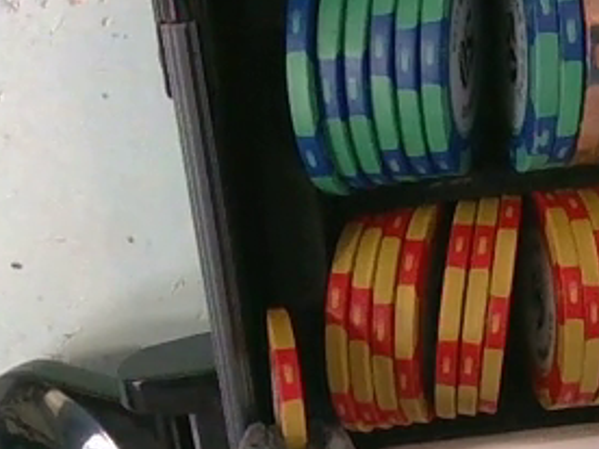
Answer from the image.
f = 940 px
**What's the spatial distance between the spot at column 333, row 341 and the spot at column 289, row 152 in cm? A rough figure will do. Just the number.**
3

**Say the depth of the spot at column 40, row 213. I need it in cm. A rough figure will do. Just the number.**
19

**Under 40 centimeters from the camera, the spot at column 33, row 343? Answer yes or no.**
yes

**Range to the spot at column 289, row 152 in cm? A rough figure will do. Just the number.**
14

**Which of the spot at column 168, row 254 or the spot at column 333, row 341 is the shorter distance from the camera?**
spot at column 333, row 341

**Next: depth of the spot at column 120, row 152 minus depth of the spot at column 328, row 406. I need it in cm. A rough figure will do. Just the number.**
3

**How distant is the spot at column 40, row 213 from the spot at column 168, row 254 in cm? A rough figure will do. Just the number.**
3

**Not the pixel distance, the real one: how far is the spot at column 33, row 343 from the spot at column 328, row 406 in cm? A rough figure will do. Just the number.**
7

